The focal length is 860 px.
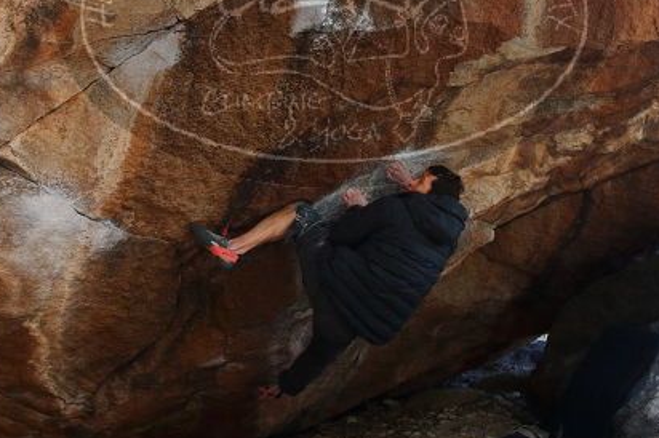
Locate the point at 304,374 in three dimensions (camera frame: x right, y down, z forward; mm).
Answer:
(-124, 776, 4312)

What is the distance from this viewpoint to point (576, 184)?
16.1 ft

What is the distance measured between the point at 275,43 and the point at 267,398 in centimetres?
217

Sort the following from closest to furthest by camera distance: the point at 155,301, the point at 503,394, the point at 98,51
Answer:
the point at 98,51 < the point at 155,301 < the point at 503,394

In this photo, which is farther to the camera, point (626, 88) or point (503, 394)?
point (503, 394)

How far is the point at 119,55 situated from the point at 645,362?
325 centimetres

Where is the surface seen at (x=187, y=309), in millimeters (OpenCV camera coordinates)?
(-691, 439, 4213)

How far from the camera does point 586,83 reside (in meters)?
4.13

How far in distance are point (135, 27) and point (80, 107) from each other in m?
0.38

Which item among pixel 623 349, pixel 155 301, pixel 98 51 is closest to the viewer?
pixel 98 51

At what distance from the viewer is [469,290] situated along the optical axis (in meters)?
5.19

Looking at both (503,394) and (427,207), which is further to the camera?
(503,394)

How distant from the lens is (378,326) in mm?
3955

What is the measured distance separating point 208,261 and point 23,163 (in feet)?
3.36

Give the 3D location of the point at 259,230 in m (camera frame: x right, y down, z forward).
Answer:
(-0.31, 0.05, 3.89)

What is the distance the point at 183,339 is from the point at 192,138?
1.20 meters

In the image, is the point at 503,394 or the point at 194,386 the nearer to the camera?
the point at 194,386

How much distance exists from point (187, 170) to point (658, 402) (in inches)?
108

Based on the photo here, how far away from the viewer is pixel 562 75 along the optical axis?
4.02 m

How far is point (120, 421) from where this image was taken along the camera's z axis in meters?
4.47

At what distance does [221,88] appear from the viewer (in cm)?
349

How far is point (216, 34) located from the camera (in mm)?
3377

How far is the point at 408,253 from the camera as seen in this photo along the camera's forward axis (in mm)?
3845
